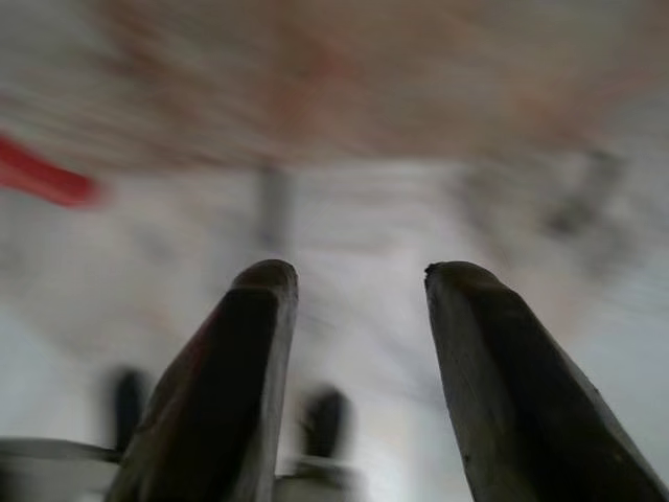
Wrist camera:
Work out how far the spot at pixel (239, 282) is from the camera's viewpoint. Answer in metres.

The depth is 0.086 metres.

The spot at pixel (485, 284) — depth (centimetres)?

8.0 centimetres or so.

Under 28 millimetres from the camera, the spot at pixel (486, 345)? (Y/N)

N

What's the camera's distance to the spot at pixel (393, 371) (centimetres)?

64.3 centimetres or so.

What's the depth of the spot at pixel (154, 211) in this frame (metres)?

Roughly 0.713 metres from the viewpoint.

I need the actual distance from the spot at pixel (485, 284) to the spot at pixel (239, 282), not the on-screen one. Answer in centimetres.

roughly 4.8 centimetres

